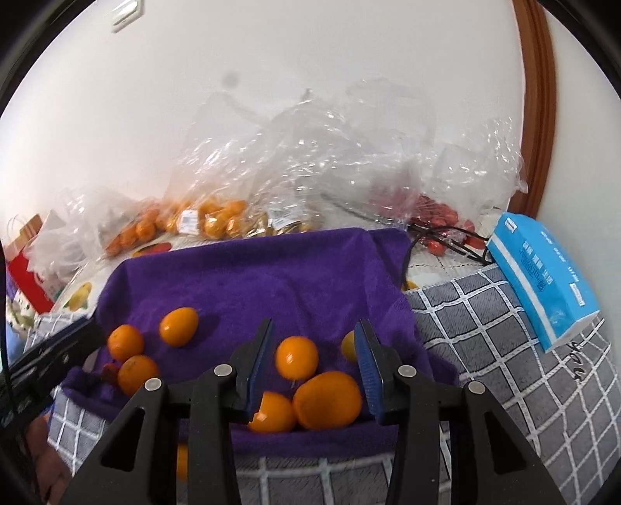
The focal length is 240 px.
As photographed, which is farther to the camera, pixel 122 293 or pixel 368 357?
pixel 122 293

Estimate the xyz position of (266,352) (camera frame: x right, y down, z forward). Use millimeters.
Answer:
(-20, 36, 92)

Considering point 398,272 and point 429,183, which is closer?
point 398,272

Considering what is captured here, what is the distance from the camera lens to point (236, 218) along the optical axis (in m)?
0.33

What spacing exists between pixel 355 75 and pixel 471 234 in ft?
0.97

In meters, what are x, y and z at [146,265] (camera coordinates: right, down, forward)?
(-0.218, 0.001, 0.254)

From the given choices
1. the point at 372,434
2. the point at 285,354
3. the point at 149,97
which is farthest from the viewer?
the point at 149,97

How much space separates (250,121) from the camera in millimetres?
284

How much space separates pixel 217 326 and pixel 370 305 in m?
0.14

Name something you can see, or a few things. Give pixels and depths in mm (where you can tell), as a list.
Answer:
- grey checked cloth (485, 342): 168 mm
- yellowish fruit (347, 346): 172 mm
- blue tissue pack (543, 283)

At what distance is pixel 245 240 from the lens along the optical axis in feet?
0.86

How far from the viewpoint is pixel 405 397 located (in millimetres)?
67

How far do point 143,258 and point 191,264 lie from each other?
7.7 cm

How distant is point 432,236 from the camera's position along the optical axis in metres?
0.27

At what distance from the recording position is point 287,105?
31.8 centimetres

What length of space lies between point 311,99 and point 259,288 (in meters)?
0.30

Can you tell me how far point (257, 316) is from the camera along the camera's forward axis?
0.714 ft

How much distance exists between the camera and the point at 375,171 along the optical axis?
9.49 inches
